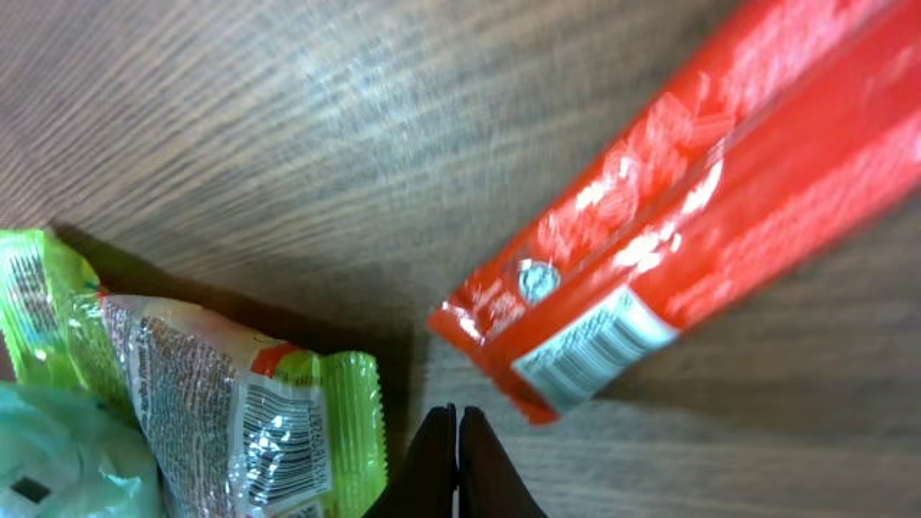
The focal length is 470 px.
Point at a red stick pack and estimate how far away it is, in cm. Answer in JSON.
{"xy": [785, 114], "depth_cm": 5.9}
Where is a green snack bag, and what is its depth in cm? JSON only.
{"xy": [261, 415], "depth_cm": 10.6}
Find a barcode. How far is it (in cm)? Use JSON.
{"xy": [619, 331], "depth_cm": 7.8}
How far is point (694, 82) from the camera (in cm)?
6.4
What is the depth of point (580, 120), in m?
0.077
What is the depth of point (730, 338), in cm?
7.8
